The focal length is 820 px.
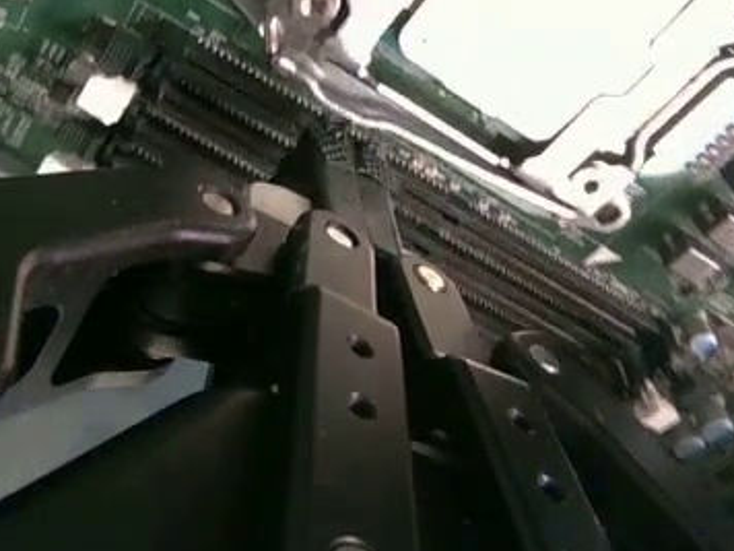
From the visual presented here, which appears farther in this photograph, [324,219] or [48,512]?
[324,219]

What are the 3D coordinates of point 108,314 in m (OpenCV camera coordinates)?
(-0.034, 0.005, 0.104)

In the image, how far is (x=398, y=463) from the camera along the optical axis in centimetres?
7.9

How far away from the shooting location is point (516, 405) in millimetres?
99

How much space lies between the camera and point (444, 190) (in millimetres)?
182

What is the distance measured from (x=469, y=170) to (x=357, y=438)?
10.8 centimetres

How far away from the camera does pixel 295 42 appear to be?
15.5cm

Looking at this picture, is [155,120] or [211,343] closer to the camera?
[211,343]

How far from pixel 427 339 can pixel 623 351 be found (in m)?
0.115

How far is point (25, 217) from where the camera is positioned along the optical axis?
8.5 centimetres

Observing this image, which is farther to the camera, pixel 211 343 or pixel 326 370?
pixel 211 343

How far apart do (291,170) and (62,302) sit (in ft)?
0.230

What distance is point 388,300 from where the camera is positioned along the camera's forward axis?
0.121 m

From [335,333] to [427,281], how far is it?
0.117ft

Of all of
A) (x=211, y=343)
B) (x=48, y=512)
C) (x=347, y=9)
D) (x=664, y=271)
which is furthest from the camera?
(x=664, y=271)

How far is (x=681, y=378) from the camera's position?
0.661 ft

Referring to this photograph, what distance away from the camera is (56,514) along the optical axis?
0.063 metres

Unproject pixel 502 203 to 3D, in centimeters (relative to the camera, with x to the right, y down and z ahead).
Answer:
(2.9, -1.6, 18.5)

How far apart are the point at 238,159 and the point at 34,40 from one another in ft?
0.159

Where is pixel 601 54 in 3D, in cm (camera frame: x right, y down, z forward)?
(4.3, -4.1, 15.5)

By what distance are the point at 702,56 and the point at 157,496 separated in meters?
0.135

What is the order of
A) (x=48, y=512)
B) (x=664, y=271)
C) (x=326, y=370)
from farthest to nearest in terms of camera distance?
(x=664, y=271)
(x=326, y=370)
(x=48, y=512)

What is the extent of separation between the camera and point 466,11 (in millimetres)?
148
